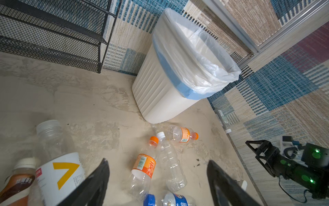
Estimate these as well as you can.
[request] Along the line the hand is pointing, how far ahead of the fingertips does the bin at <156, 96> lie?
[reply] 0.260 m.
[request] What lateral correction lines the TCP up with the bin at <156, 96>?
[reply] About 0.001 m to the left.
